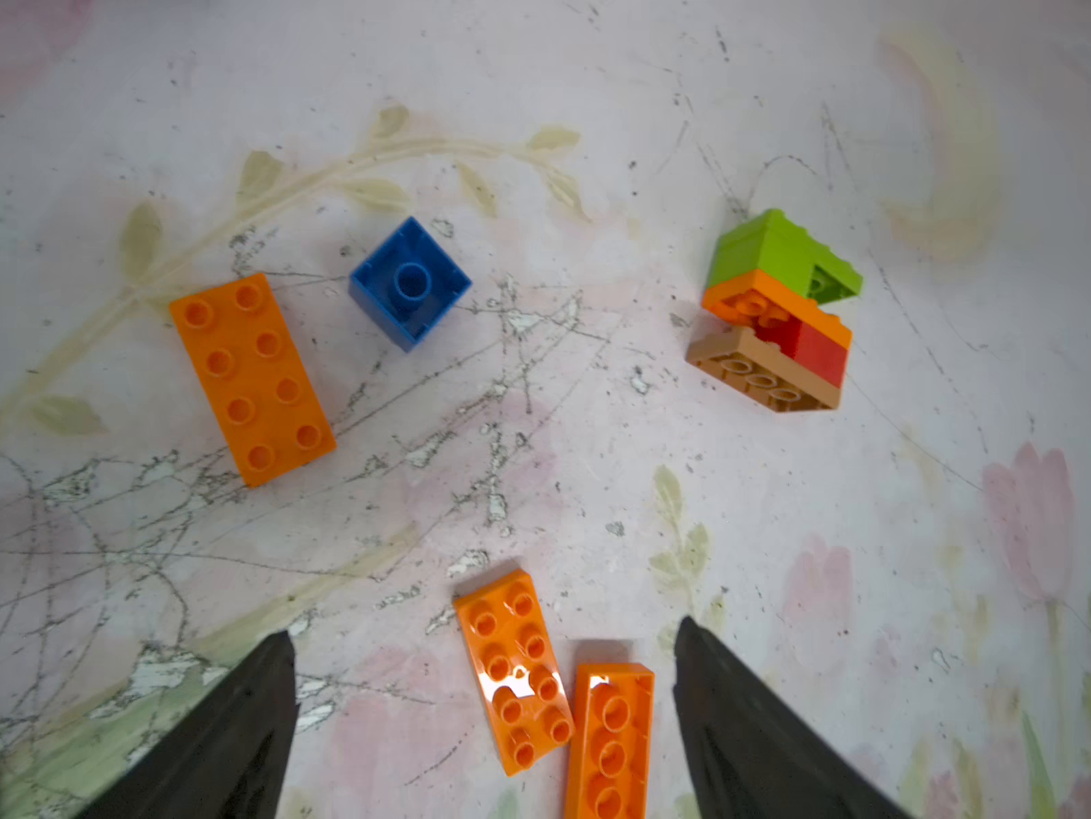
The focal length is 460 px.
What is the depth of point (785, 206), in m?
0.258
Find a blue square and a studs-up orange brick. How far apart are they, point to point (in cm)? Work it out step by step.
Blue square: at (408, 282), depth ≈ 17.0 cm
Studs-up orange brick: at (231, 325), depth ≈ 15.5 cm
Offset across the image ≈ 6.0 cm
Depth offset = 17.0 - 15.5 = 1.5 cm
Straight-line distance = sqrt(offset across the image^2 + depth offset^2) = sqrt(6.0^2 + 1.5^2) = 6.2 cm
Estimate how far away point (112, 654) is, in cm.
14.6
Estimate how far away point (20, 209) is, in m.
0.147
